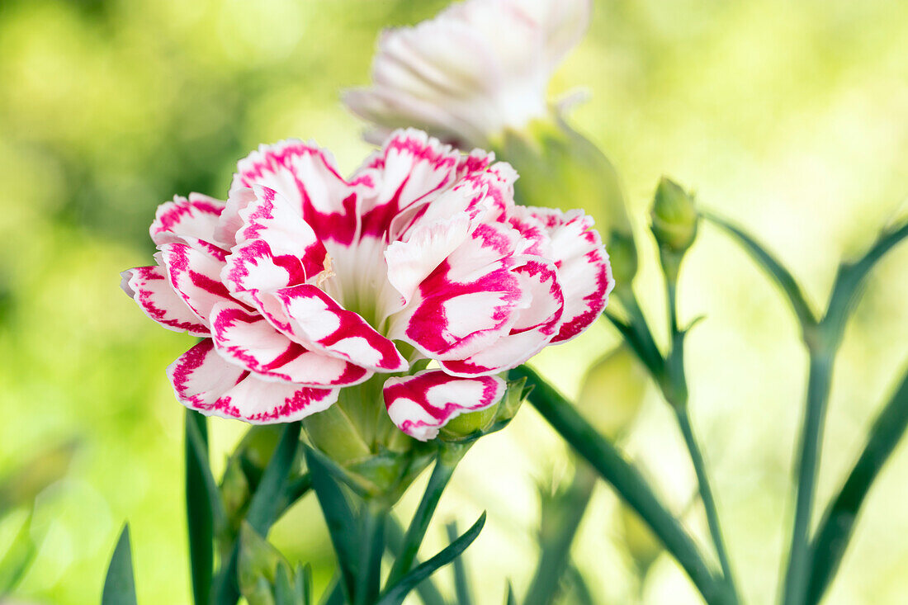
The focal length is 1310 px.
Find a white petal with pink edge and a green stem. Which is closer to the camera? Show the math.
White petal with pink edge: pixel (239, 389), depth ~ 12.2 cm
Green stem: pixel (706, 496), depth ~ 15.7 cm
Compare the depths: 12.2 < 15.7
Closer to the camera: white petal with pink edge
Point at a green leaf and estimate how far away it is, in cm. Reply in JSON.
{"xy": [200, 506], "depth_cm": 15.3}
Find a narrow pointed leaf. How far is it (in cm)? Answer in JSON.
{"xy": [623, 481], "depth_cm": 14.6}
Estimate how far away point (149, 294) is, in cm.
12.8
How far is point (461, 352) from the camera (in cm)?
12.4
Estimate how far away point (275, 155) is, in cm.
13.6
